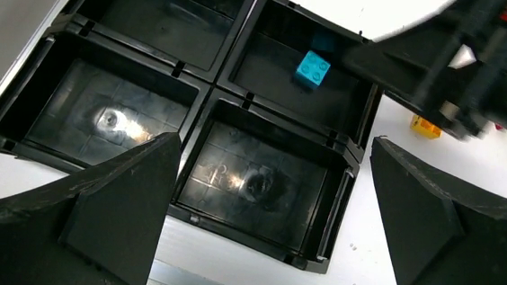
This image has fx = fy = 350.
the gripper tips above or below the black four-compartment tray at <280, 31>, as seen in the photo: below
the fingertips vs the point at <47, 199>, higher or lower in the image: higher
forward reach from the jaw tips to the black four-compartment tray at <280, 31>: 0.250 metres
